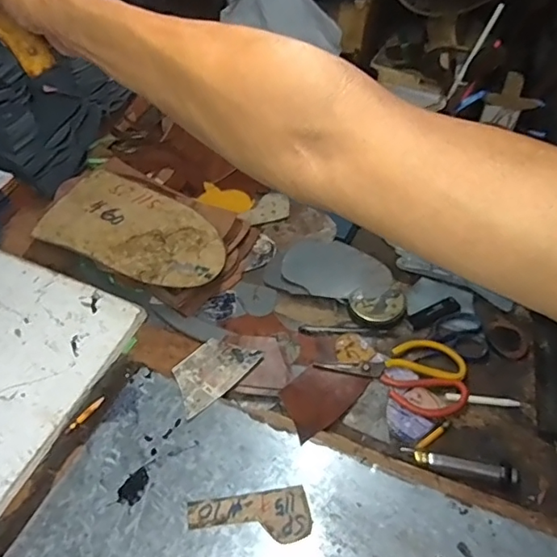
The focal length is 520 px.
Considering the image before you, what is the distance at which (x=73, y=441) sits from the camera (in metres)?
0.604

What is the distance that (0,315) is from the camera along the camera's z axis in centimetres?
68.9

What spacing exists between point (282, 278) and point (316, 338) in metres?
0.108

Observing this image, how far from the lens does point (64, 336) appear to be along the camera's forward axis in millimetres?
671

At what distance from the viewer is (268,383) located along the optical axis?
0.655 metres

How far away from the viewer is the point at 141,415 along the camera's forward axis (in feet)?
2.038

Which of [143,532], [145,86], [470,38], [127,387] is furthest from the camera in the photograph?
[470,38]

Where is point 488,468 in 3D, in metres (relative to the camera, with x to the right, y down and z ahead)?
(0.225, 0.204, 0.562)

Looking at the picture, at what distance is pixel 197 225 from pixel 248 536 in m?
0.416

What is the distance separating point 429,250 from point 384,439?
0.409 meters

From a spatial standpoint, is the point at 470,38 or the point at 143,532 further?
the point at 470,38

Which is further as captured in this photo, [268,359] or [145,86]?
[268,359]

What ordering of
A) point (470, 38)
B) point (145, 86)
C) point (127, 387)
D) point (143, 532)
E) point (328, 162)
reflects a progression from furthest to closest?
point (470, 38) → point (127, 387) → point (143, 532) → point (145, 86) → point (328, 162)

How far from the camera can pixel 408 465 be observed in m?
0.572

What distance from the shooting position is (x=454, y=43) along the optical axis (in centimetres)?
111.5

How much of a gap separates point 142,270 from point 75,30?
36.5 cm

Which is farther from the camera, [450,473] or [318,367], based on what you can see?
[318,367]

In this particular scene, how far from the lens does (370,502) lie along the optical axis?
21.44 inches

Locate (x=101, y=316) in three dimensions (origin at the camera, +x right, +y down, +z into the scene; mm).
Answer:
(-233, 49, 690)

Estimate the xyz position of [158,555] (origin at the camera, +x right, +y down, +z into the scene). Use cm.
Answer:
(-11.9, 27.6, 52.2)

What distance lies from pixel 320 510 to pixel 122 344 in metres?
0.313

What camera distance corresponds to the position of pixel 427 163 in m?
0.247

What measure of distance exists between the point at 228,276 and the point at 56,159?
0.348m
